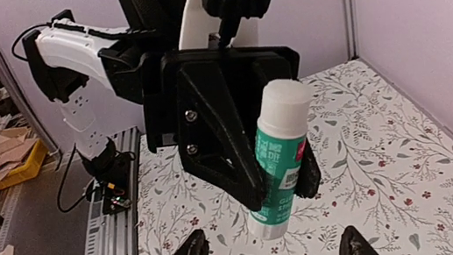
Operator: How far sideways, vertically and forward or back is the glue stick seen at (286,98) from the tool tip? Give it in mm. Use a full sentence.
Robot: Relative to the jaws and in their own frame, the glue stick seen at (286,98) is 5 mm right, 40 mm up and 29 mm forward.
